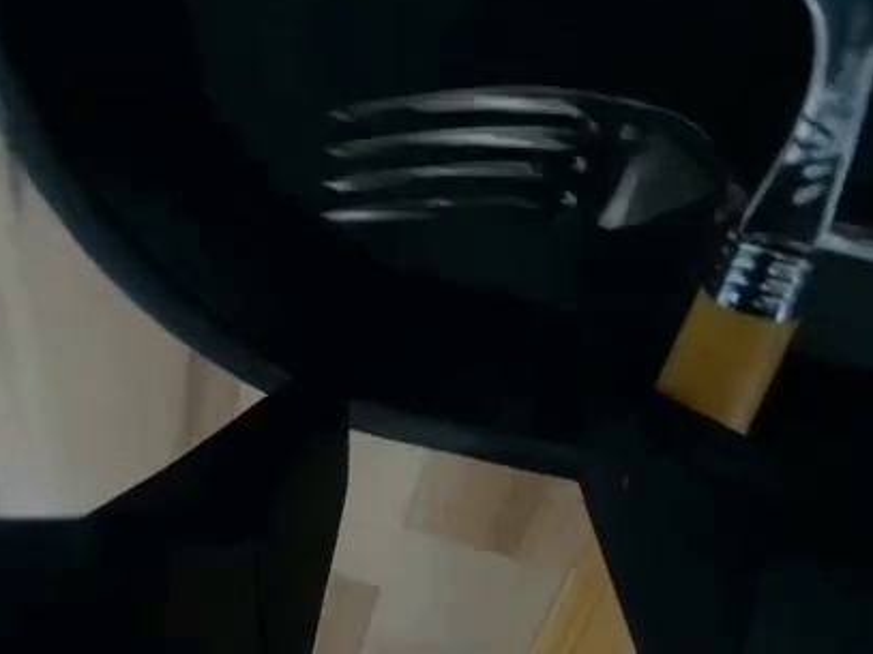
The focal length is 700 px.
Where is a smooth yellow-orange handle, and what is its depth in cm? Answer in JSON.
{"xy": [728, 354], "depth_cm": 9.8}
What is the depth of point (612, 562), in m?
0.090
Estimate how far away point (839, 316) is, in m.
0.113
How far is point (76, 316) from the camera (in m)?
0.151
